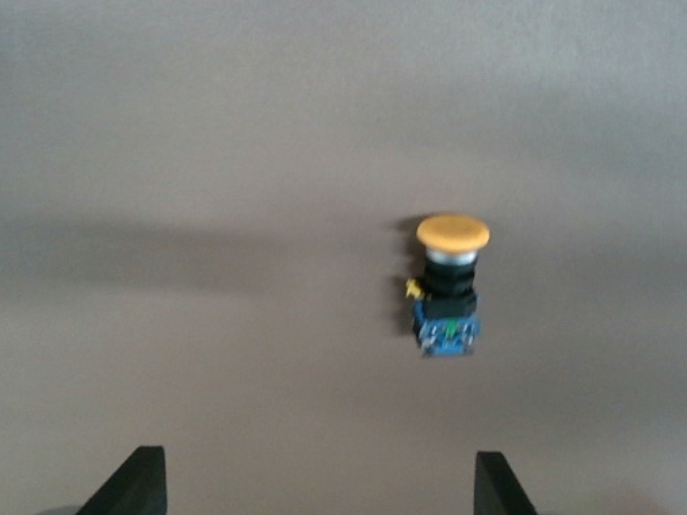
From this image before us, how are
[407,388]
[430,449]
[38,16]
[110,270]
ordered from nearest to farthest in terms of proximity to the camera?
[38,16] < [110,270] < [407,388] < [430,449]

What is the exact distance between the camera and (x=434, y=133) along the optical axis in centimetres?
28.5

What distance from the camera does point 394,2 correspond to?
25.9cm

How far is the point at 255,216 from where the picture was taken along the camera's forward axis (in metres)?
0.293

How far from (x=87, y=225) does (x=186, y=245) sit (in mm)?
52

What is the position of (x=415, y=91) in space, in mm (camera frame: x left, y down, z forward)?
(-37, -86, 276)

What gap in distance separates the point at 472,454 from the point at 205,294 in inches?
8.90

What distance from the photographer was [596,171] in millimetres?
302

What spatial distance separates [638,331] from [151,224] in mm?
319

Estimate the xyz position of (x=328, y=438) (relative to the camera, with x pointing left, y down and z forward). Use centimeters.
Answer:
(1.0, 12.6, 35.9)

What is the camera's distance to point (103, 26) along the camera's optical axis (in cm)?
25.1

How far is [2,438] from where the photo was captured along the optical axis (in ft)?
1.094

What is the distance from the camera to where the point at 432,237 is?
0.914ft

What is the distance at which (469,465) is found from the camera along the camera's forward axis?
38.2 centimetres

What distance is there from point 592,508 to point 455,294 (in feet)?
0.872

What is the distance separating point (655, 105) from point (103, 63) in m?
0.290

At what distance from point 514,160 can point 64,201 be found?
245 mm

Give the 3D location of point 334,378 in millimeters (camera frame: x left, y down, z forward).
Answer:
(6, 80, 341)

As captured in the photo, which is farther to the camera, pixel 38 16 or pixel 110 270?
pixel 110 270

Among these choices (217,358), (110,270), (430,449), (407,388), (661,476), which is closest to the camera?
(110,270)

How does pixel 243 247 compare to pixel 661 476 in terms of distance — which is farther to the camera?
pixel 661 476

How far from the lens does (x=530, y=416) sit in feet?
1.213

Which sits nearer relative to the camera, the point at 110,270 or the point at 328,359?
the point at 110,270
